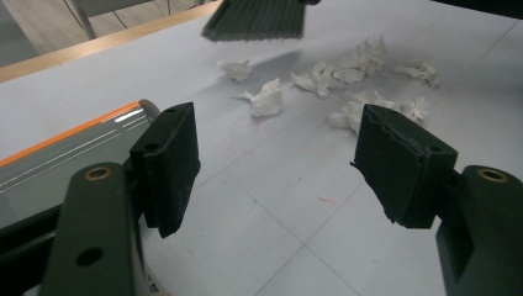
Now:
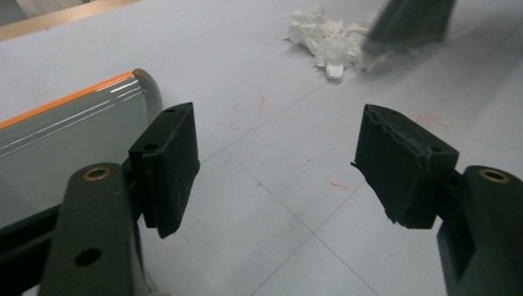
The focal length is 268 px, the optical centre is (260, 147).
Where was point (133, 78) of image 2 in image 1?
[139, 107]
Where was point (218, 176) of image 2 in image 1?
[218, 195]
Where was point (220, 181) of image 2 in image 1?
[219, 200]
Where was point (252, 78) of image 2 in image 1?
[247, 104]
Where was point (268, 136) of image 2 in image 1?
[262, 157]
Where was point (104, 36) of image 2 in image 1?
[111, 69]
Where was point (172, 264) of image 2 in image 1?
[177, 275]
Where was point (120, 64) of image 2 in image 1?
[126, 95]
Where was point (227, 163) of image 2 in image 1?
[226, 183]
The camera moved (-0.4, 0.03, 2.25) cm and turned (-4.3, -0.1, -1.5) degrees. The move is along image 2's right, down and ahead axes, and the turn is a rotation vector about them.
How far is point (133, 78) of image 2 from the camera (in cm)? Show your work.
In image 1: (139, 107)
Lens distortion: small
With the camera's turn undone = (139, 107) rotated by (4.3, 0.1, 1.5) degrees = (139, 83)
Disparity in x = 139 − 133 = 6 px, too small to triangulate
Estimated depth ≈ 25.3 cm
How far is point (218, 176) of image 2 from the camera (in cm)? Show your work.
In image 1: (218, 195)
Lens distortion: small
With the camera's turn undone = (218, 195) rotated by (4.3, 0.1, 1.5) degrees = (218, 173)
Disparity in y = 173 − 176 = -3 px, too small to triangulate
Estimated depth ≈ 19.3 cm
